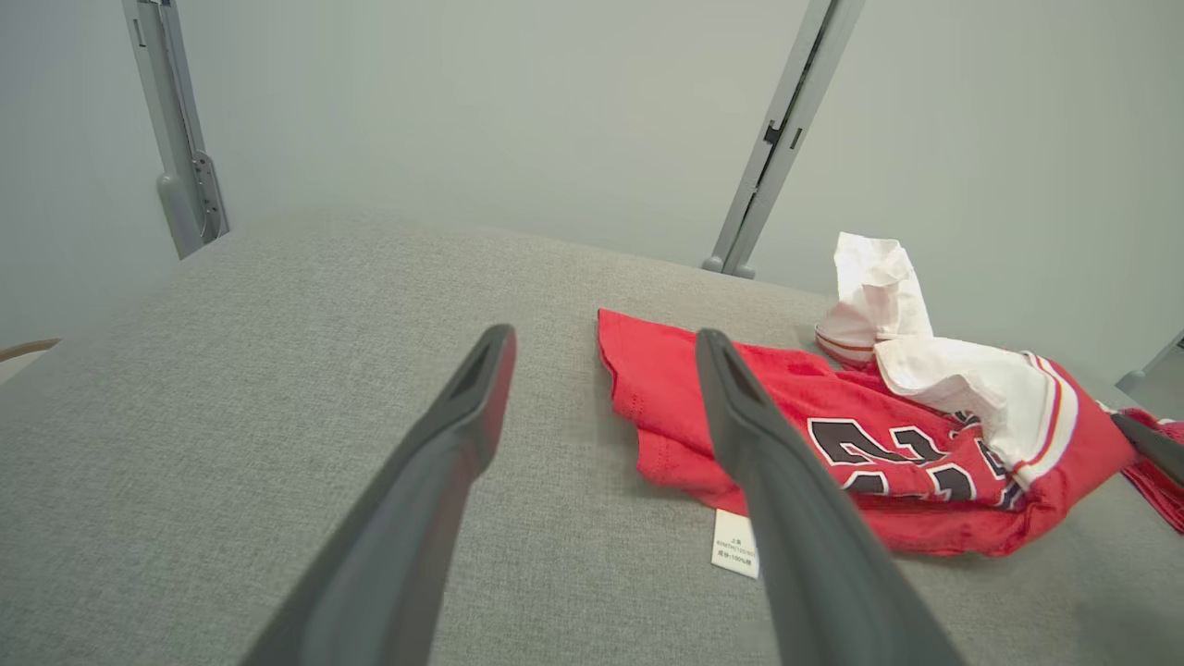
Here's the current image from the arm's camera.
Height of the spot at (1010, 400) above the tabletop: 6 cm
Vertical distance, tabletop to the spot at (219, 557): 0 cm
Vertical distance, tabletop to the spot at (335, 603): 17 cm
